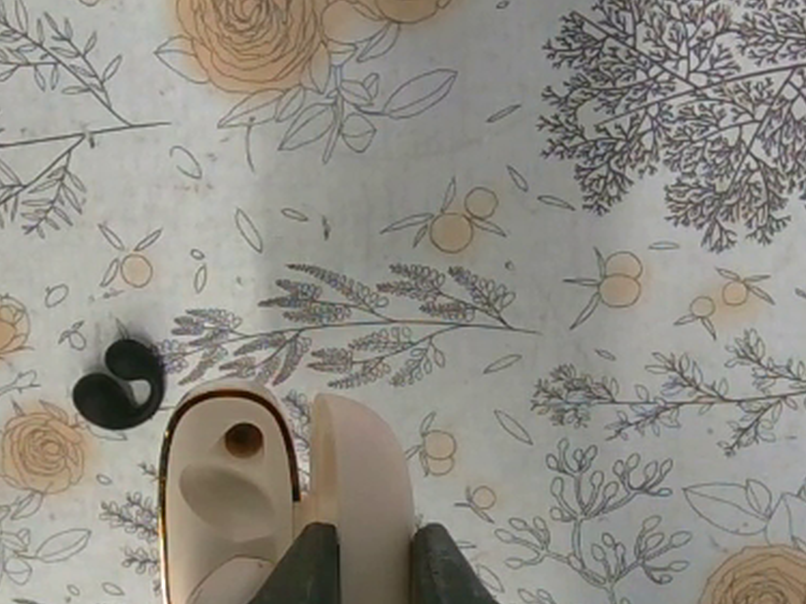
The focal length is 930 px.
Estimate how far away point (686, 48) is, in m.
0.231
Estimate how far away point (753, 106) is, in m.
0.233
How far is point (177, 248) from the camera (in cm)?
26.0
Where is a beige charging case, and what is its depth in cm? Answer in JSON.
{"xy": [235, 508], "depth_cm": 15.4}
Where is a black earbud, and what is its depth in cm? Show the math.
Location: (108, 409)
Edges: (93, 423), (156, 355)
Apparent size = √((156 − 93)² + (423 − 355)²) = 93 px
Actual size ≈ 2.7 cm
Distance from the camera = focal length × actual size ÷ apparent size = 930 × 2.7 ÷ 93 = 27.0 cm
